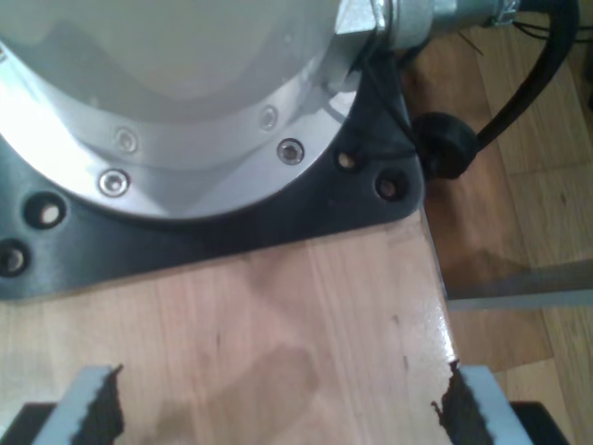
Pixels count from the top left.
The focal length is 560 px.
Q1. What's the z-distance of the black plate at pixel (279, 198) from the camera? Answer in a sentence.
A1. The camera's distance to the black plate at pixel (279, 198) comes out to 0.171 m.

Q2. Estimate the camera's range to the point at (38, 41). Answer in a sentence.
A2. The distance between the lens and the point at (38, 41) is 0.076 m.

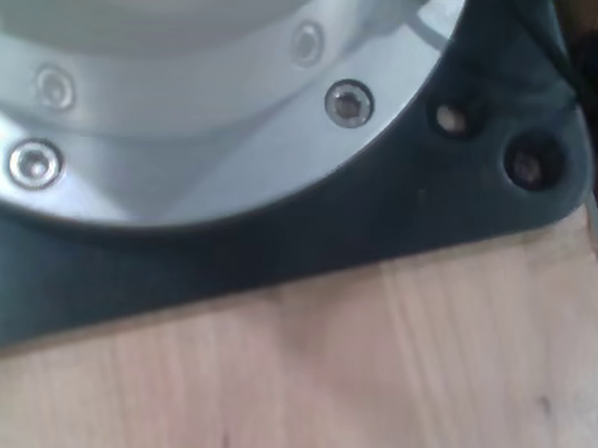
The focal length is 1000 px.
Q3. What's the z-distance of the point at (506, 338) from the camera? Answer in a sentence.
A3. The camera's distance to the point at (506, 338) comes out to 0.188 m.

Q4. Estimate the camera's range to the black plate at pixel (229, 244). Answer in a sentence.
A4. The distance between the lens and the black plate at pixel (229, 244) is 0.165 m.

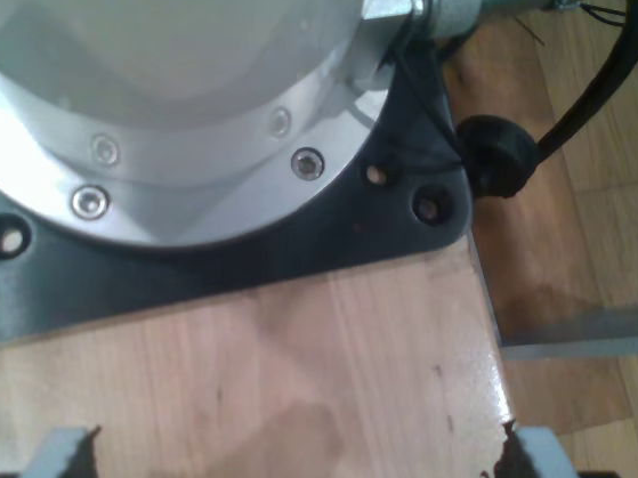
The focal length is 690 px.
Q5. What's the z-distance of the black base plate at pixel (235, 245) from the camera? Answer in a sentence.
A5. The camera's distance to the black base plate at pixel (235, 245) comes out to 0.168 m.

Q6. Estimate the camera's range to the point at (486, 466). Answer in a sentence.
A6. The distance between the lens and the point at (486, 466) is 0.189 m.

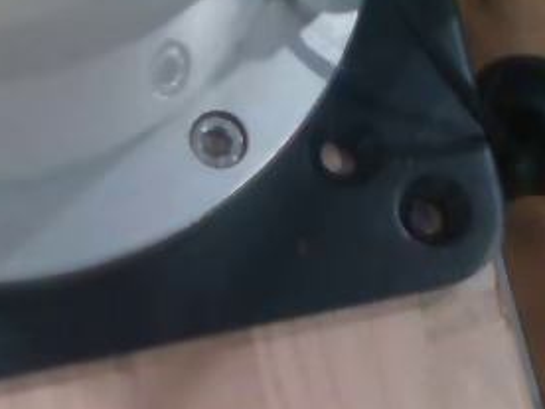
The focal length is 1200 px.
Q7. What's the z-distance of the point at (508, 161) from the camera? Answer in a sentence.
A7. The camera's distance to the point at (508, 161) comes out to 0.201 m.

Q8. Estimate the camera's range to the point at (348, 214). Answer in a sentence.
A8. The distance between the lens and the point at (348, 214) is 0.194 m.

